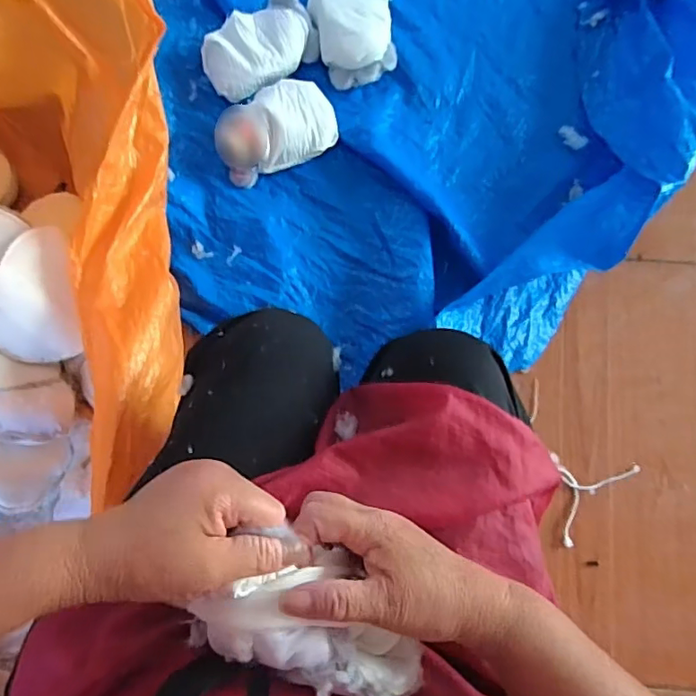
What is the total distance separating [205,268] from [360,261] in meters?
0.23

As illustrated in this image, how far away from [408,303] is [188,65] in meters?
0.53

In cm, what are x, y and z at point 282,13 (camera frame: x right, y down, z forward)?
(-10.4, -50.8, 87.7)

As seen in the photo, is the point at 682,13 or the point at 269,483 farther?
the point at 682,13

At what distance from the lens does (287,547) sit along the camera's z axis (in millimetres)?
310

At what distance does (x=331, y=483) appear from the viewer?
1.352 ft

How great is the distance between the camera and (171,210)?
84.1 centimetres

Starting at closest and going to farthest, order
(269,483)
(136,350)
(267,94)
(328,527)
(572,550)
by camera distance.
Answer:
(328,527) < (269,483) < (136,350) < (572,550) < (267,94)

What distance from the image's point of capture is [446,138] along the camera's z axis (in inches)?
35.38

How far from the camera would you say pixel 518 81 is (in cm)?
92.7

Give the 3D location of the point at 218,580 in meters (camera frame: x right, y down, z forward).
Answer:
(-0.070, 0.125, 0.282)

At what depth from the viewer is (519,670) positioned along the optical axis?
1.009 feet

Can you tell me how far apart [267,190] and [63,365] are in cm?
40.5

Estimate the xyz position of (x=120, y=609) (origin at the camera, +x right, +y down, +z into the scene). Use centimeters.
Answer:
(-15.4, 17.7, 34.7)

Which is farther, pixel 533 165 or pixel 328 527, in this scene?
pixel 533 165

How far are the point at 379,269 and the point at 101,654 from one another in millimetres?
627

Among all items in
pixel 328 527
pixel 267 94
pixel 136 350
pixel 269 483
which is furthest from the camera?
pixel 267 94

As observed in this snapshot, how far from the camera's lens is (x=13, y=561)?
26.3 centimetres

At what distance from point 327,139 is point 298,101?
0.07 metres

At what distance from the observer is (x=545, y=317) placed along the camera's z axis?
80.9cm

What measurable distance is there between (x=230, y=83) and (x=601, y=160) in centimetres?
57.4

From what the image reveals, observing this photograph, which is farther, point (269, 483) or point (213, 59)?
point (213, 59)

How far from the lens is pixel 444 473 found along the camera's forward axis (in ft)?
1.38
